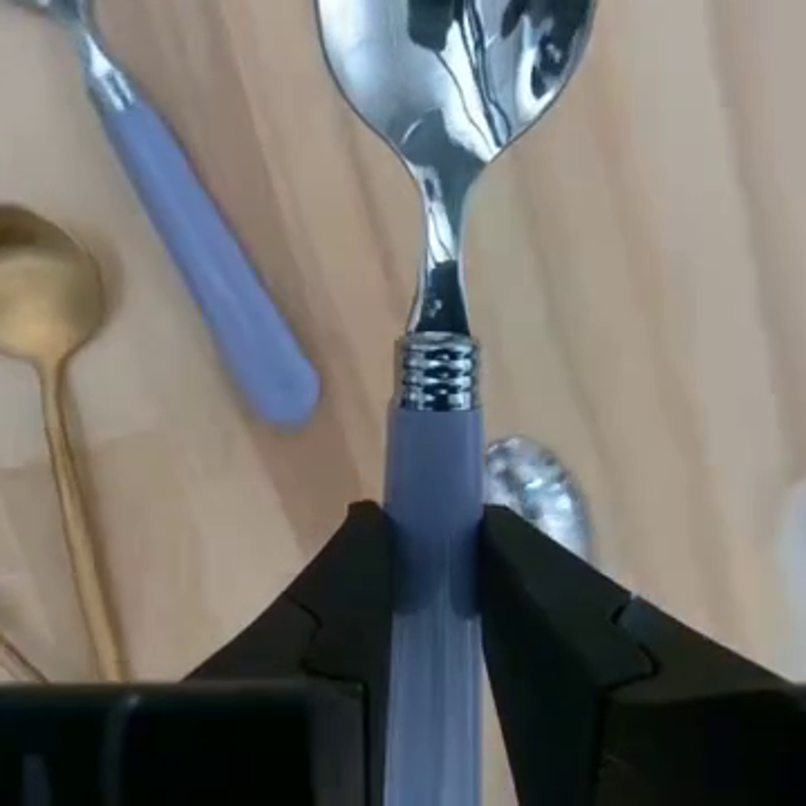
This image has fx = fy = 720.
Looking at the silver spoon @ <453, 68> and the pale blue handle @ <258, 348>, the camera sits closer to the silver spoon.
